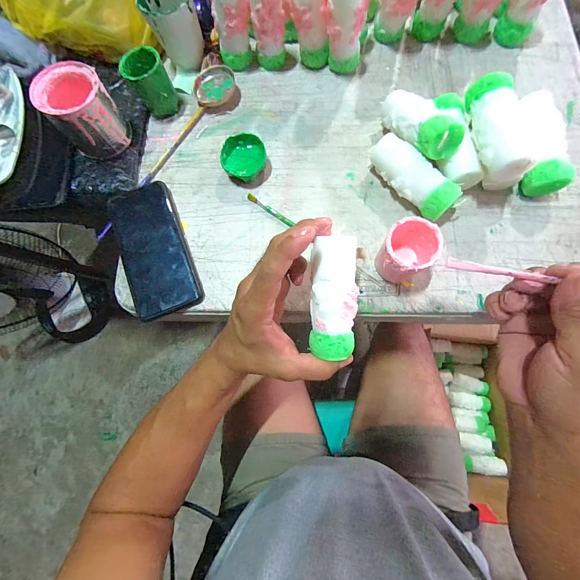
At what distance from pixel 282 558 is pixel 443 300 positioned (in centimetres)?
28.5

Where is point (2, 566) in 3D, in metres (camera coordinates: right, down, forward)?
(-1.000, 0.962, 1.004)

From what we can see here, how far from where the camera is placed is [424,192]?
31.0 centimetres

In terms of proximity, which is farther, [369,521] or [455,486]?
[455,486]

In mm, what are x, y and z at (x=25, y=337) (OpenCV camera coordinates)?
(-1020, 183, 1113)

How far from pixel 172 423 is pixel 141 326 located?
2.862ft

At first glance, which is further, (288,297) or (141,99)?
(141,99)

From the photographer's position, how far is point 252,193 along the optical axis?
0.35 metres

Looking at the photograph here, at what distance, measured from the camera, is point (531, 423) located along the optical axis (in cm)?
23.8

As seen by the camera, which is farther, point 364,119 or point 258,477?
point 258,477

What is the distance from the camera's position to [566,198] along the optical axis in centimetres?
33.3

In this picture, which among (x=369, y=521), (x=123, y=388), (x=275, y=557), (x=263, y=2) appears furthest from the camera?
(x=123, y=388)

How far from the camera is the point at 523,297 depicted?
22.9 cm

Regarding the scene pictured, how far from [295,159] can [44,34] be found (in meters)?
0.37

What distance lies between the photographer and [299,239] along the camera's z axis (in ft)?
0.68

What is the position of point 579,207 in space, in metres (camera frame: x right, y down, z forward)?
(0.329, -0.094, 0.329)

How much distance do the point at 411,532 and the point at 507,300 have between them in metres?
0.23

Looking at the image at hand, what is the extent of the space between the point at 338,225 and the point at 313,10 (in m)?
0.25

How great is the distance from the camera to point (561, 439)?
219 mm

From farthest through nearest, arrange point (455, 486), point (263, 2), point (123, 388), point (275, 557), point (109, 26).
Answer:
1. point (123, 388)
2. point (455, 486)
3. point (109, 26)
4. point (263, 2)
5. point (275, 557)

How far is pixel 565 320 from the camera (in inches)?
8.13

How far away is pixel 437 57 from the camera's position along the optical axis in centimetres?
39.4

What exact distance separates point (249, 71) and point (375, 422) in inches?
23.49
